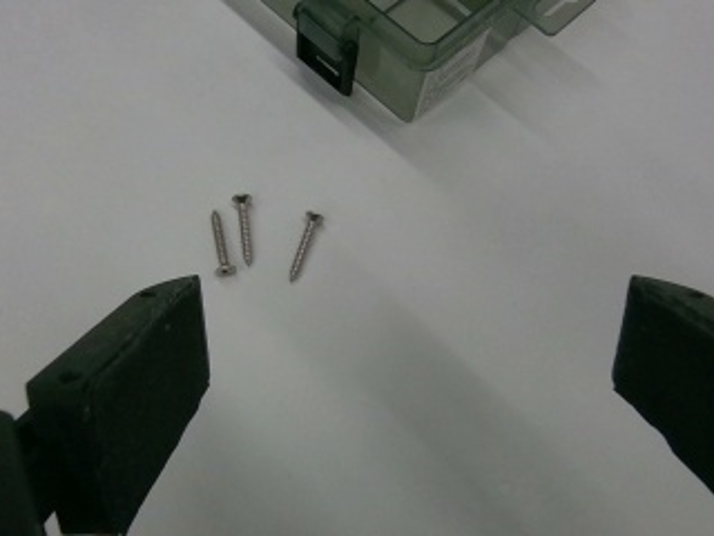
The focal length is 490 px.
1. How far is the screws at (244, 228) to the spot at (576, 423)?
12 centimetres
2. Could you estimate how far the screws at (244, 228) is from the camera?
16 centimetres
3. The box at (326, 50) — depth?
17 centimetres
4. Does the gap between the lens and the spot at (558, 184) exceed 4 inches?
Yes
